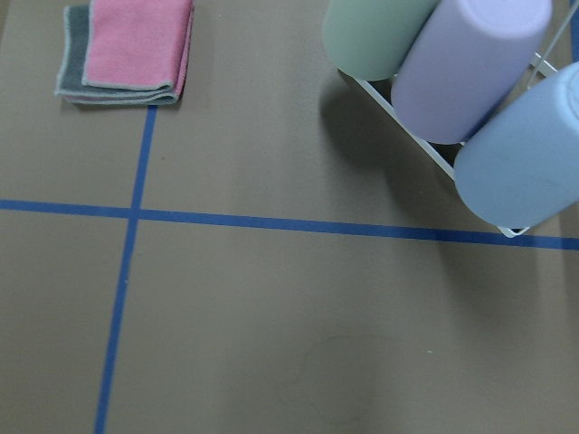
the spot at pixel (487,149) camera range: 26.6cm.
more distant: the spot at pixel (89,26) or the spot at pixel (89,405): The spot at pixel (89,26).
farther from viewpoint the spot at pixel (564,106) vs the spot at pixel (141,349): The spot at pixel (141,349).
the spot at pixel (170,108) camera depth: 42.4cm.
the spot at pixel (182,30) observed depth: 42.6cm.
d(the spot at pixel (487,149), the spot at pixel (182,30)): 32.1cm.
